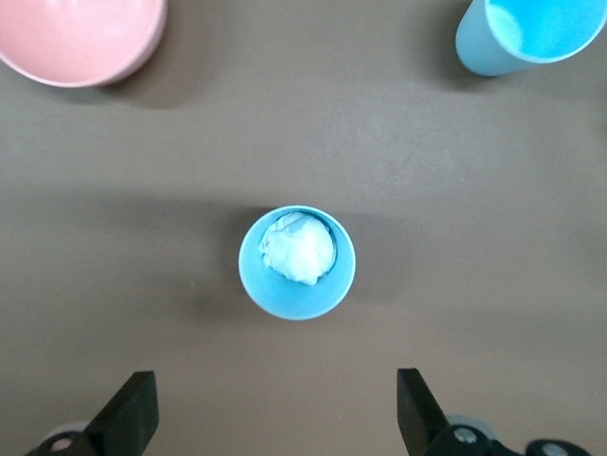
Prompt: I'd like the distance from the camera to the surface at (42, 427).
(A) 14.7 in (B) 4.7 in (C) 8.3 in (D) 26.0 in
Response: (A)

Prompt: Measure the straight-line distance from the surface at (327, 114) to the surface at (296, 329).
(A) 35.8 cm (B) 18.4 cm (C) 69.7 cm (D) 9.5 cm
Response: (B)

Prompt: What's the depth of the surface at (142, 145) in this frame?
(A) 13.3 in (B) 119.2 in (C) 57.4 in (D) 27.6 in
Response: (A)

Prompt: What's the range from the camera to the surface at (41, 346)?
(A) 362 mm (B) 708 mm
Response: (A)

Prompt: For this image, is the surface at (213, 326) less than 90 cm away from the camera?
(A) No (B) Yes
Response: (B)

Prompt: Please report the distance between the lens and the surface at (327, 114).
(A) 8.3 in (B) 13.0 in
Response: (B)

